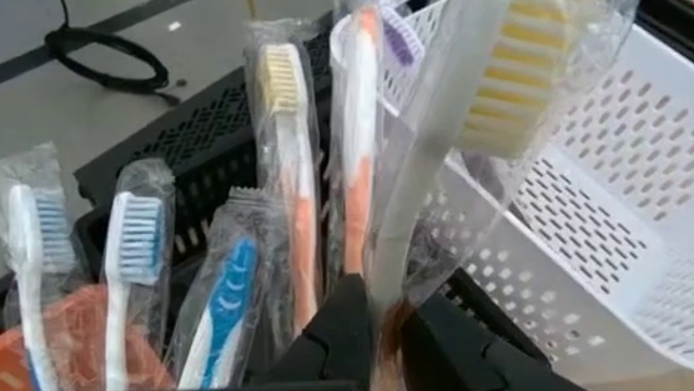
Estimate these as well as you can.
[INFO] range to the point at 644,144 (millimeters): 263
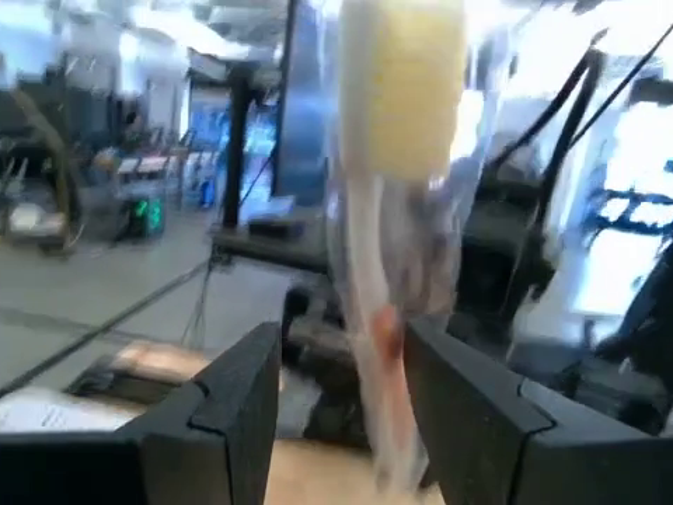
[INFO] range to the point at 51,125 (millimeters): 4055
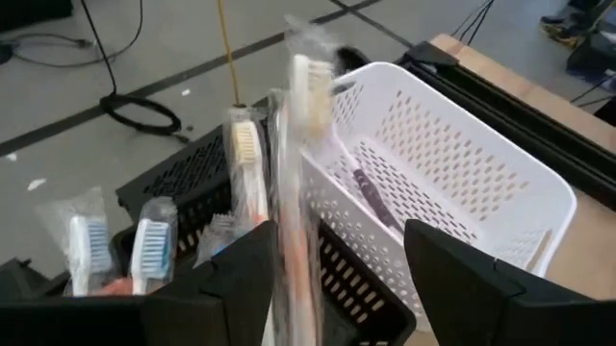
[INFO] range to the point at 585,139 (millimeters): 379
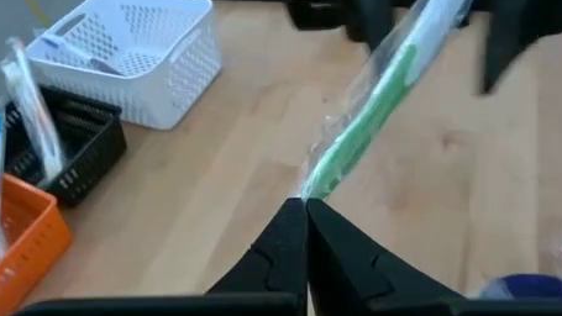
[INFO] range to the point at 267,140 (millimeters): 409
